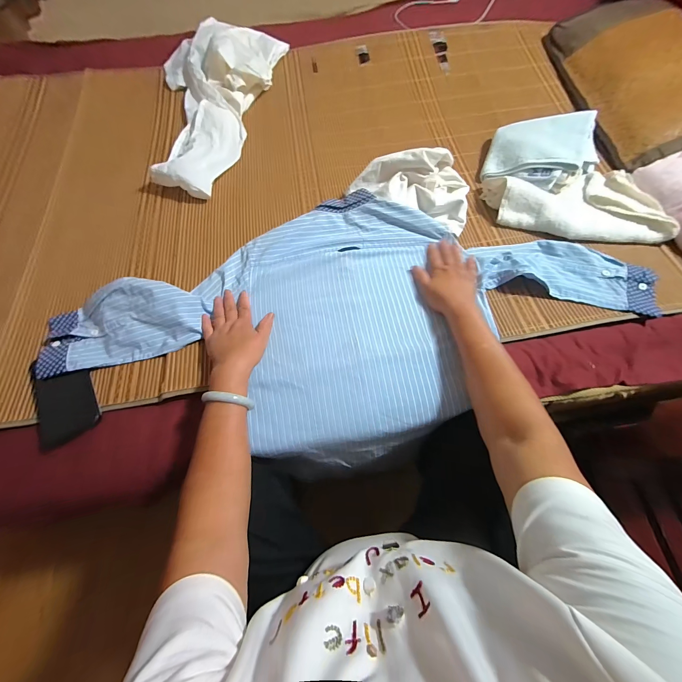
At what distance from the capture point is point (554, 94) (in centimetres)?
77.0

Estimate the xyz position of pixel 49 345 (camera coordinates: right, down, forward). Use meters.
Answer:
(-0.490, 0.008, 0.485)

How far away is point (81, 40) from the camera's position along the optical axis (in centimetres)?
97.5

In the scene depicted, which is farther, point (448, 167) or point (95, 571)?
point (95, 571)

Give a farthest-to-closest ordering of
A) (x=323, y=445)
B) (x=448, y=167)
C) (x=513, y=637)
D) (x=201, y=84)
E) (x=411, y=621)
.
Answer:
1. (x=201, y=84)
2. (x=448, y=167)
3. (x=323, y=445)
4. (x=411, y=621)
5. (x=513, y=637)

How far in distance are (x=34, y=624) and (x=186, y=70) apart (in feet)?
4.96

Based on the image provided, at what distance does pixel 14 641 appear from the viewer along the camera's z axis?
2.360 ft

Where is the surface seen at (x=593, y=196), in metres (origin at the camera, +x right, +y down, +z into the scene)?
(0.528, -0.301, 0.601)

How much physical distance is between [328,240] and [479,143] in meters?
0.50

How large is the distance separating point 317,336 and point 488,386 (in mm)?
279

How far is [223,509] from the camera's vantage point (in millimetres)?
346

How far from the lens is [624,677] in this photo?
0.15m

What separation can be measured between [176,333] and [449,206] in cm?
58.1

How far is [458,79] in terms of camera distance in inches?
31.82

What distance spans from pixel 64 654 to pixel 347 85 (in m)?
1.73

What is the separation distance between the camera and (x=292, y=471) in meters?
0.58

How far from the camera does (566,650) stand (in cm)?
18.0

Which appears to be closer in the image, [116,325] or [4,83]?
[116,325]

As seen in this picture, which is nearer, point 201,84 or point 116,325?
point 116,325

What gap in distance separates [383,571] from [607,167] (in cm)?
92.1

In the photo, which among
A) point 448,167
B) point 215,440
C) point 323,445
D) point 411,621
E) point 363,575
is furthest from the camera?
point 448,167

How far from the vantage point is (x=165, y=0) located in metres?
1.05

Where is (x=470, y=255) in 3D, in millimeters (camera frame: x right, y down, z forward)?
(262, -172, 580)
